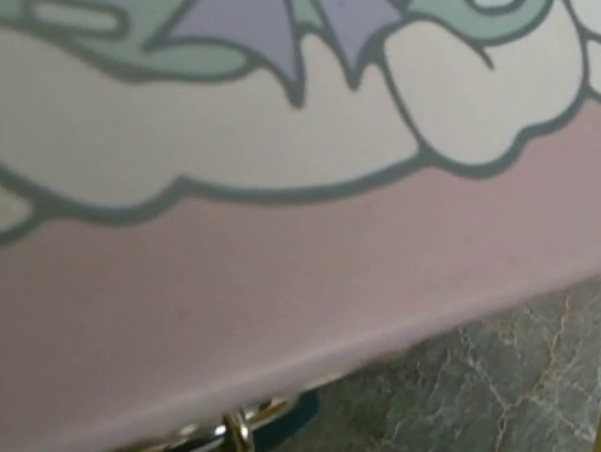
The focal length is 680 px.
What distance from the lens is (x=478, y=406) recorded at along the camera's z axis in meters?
0.12

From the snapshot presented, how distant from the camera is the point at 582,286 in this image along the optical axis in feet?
0.46

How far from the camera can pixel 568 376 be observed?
134 mm

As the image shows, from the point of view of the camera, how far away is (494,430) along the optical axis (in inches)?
4.92

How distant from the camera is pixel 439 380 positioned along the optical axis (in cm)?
12.3

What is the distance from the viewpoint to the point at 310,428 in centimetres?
11.3

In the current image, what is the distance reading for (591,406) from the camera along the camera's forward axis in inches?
5.30

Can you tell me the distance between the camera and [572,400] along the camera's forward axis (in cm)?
13.3
